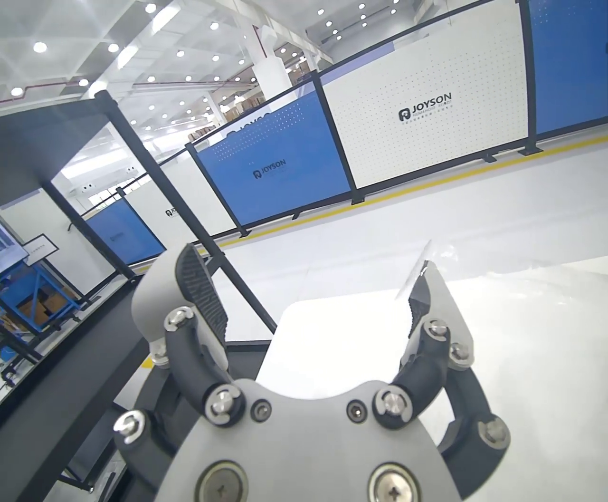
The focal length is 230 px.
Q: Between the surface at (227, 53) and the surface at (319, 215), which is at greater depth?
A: the surface at (227, 53)
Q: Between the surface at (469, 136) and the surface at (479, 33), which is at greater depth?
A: the surface at (469, 136)
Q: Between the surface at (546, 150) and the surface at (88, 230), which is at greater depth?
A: the surface at (546, 150)
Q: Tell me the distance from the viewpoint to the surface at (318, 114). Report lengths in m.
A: about 1.97 meters
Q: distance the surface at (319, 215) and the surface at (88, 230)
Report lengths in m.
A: about 2.04 meters
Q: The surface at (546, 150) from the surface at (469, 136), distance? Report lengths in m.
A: about 0.65 meters
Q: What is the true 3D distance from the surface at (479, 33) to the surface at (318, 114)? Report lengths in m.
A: about 1.28 meters
